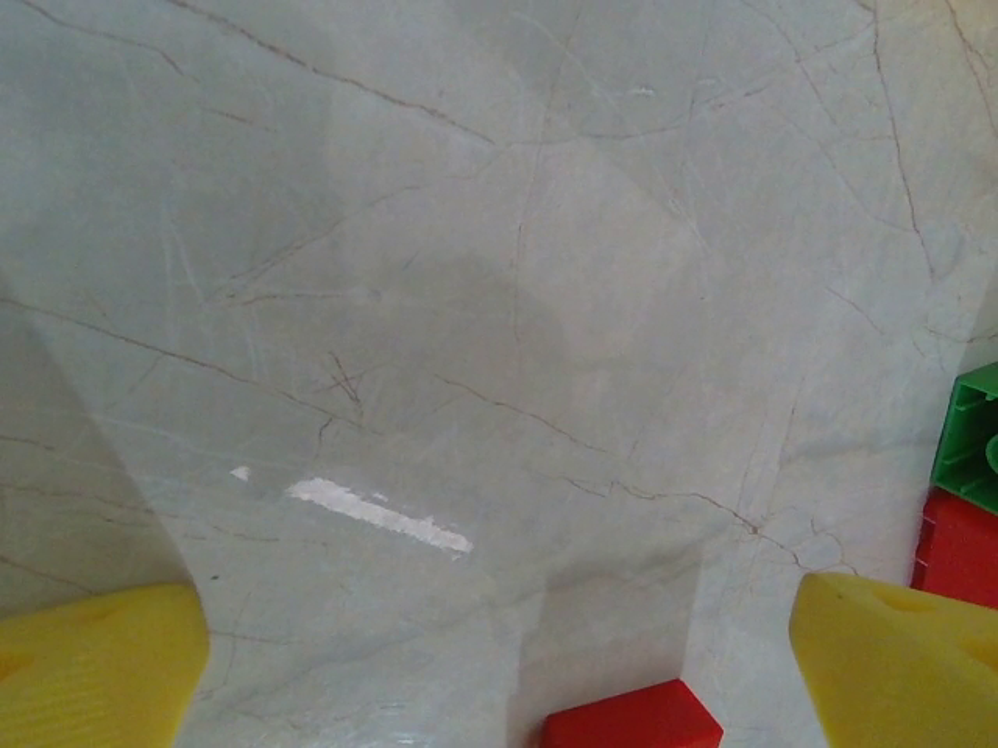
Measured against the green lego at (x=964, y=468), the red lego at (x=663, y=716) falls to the left in the image.
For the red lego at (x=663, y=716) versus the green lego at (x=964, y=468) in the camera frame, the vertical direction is down.
